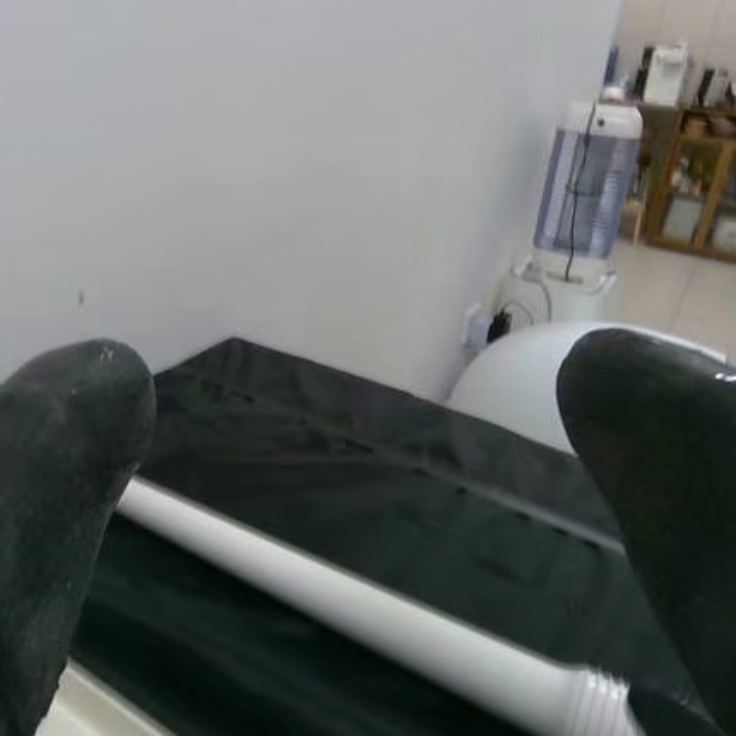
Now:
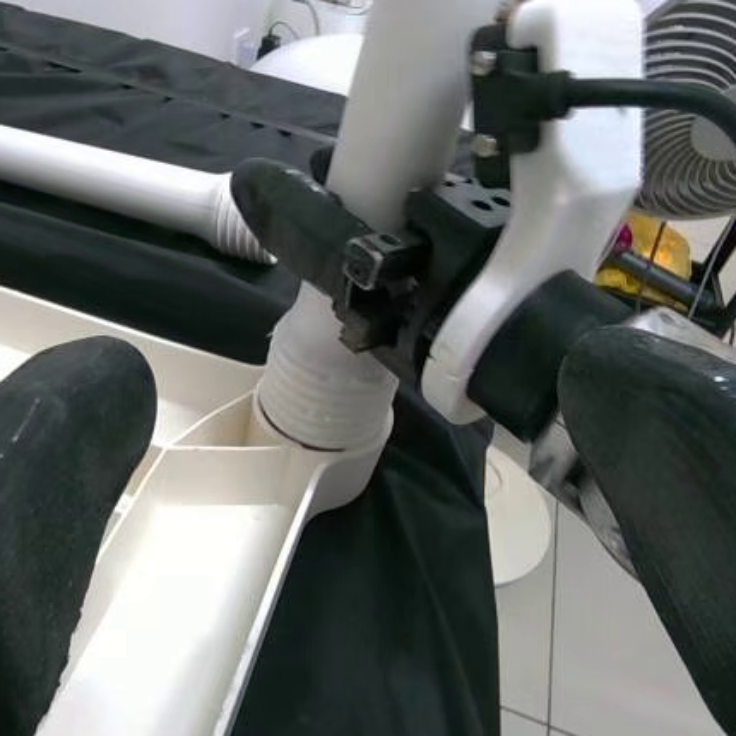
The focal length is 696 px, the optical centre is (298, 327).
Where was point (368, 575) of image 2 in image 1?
out of view
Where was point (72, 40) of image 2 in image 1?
[360, 404]
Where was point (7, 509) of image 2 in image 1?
on the gripper
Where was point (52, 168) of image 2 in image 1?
[394, 647]
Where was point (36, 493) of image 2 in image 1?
on the gripper
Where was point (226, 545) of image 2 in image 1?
out of view
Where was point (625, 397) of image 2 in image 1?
on the gripper
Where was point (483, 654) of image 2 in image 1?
out of view
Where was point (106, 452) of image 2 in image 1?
on the gripper
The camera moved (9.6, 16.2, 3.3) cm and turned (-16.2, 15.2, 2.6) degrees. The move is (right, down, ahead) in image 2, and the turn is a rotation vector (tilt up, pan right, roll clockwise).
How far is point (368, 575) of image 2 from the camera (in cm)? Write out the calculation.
In image 1: out of view, so can't triangulate
Depth by eye ≈ 28.3 cm
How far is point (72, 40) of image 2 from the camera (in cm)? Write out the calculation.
In image 1: (360, 404)
Lens distortion: small
Without the rotation = (360, 404) rotated by (16.2, -15.2, -2.6) degrees = (171, 206)
Disparity in y = 206 - 40 = 166 px
Pixels from centre = 206 - 327 = -121 px
Depth = (focal length × move down - pixels from centre × move ahead) / disparity = (696 × 16.2 - (-121) × 3.3) / 166 = (11275.2 - (-399.3)) / 166 = 11674.5 / 166 = 70.3 cm
